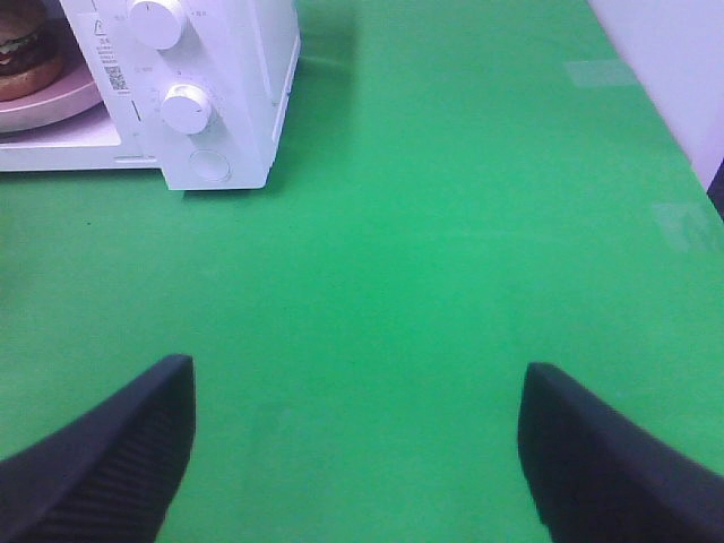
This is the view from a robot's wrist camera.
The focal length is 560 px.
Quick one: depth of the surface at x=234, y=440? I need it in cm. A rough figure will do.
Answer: Roughly 38 cm
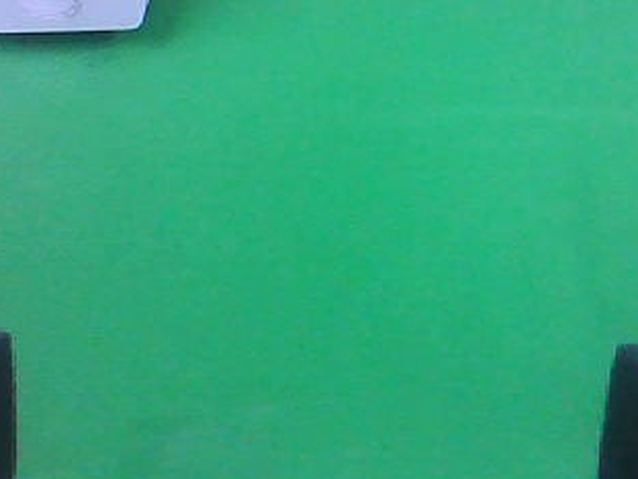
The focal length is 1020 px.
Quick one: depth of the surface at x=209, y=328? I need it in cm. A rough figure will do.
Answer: Roughly 43 cm
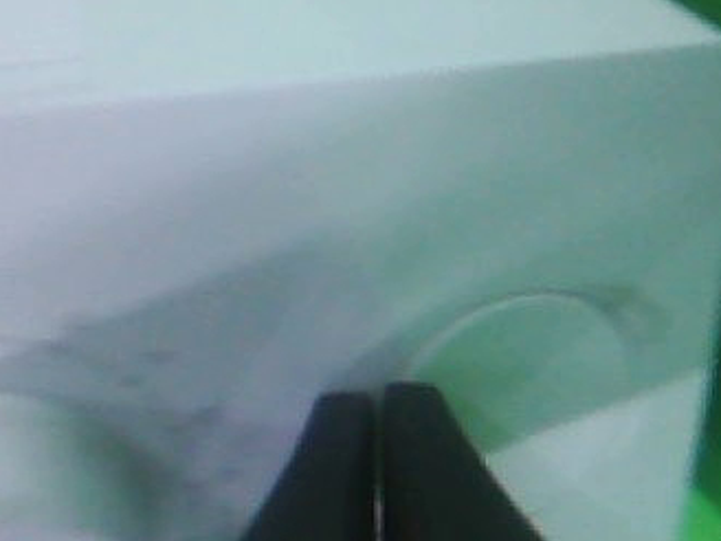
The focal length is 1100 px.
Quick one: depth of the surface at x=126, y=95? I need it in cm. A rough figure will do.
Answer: Roughly 10 cm
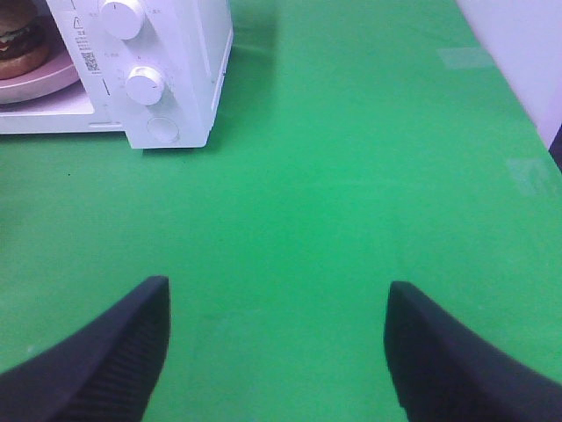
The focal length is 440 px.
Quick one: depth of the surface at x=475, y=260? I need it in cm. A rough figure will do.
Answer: Roughly 42 cm
